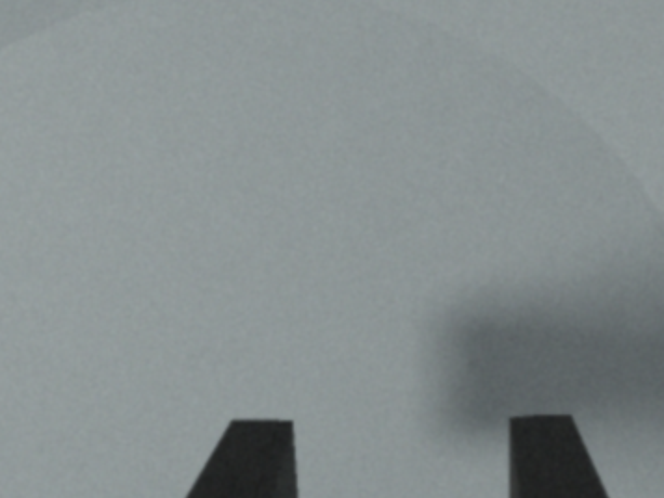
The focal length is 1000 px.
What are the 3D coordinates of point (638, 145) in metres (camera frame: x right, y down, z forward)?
(0.046, -0.015, 0.145)

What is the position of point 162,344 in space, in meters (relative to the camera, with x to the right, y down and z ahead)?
(-0.026, 0.015, 0.163)

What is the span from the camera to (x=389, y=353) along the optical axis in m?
0.16

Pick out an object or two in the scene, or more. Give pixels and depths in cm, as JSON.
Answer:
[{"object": "plate", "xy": [424, 199], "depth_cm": 15.2}]

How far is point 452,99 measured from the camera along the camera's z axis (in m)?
0.15

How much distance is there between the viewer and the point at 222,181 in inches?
6.07

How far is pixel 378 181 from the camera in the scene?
5.98 inches

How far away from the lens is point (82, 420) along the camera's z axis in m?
0.17

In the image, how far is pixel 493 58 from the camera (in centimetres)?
14.4

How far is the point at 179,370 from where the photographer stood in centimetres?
16.5

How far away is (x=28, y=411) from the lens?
0.17 metres
